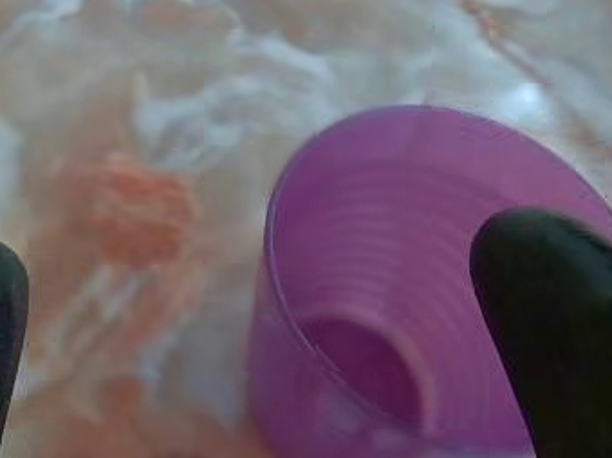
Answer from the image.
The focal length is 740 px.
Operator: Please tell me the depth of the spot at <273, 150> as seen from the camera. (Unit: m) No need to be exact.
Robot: Roughly 0.26 meters.
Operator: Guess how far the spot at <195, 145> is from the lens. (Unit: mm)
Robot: The spot at <195, 145> sits about 250 millimeters away.
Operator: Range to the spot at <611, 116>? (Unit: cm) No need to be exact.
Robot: 30 centimeters, roughly.
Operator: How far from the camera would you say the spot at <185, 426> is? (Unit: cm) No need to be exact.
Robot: It's roughly 20 centimeters from the lens.
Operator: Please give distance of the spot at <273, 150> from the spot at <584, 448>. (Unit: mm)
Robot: Roughly 184 millimeters.
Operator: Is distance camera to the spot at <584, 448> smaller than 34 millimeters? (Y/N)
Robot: N.
